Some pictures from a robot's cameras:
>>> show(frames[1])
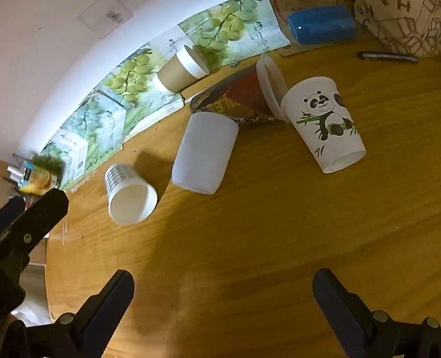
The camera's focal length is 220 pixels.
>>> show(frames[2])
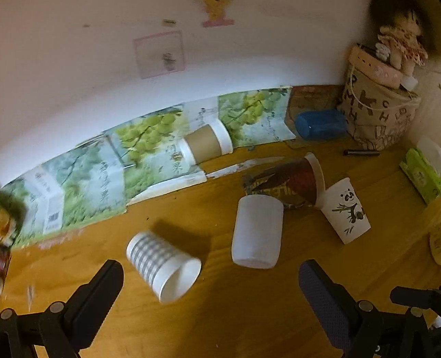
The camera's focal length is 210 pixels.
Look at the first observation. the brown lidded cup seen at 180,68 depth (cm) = 31.7
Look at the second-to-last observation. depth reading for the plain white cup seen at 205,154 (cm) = 24.2
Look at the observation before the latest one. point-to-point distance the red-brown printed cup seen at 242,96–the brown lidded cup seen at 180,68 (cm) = 15.8
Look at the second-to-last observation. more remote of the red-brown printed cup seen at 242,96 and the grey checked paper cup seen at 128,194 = grey checked paper cup
